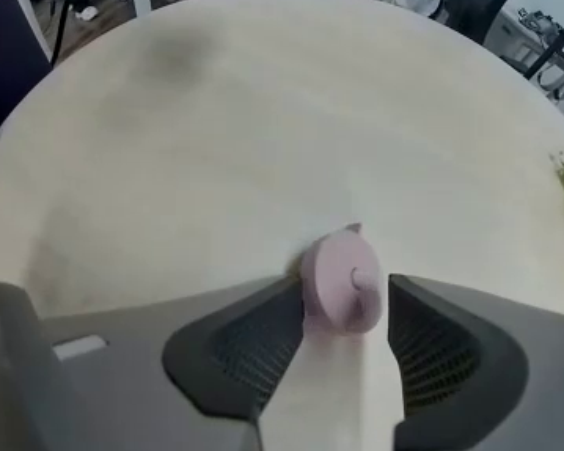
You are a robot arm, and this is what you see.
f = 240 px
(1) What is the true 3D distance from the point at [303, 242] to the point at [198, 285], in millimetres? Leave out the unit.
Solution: 63
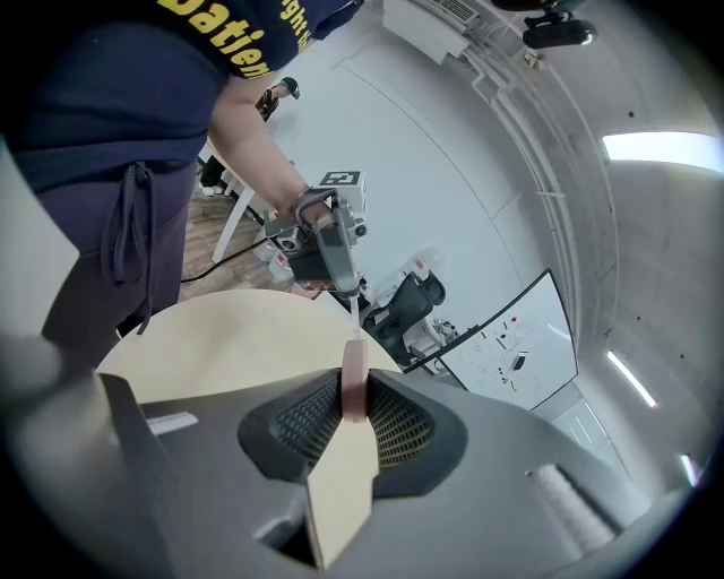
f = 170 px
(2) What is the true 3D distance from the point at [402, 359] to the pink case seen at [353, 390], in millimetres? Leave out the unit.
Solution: 1541
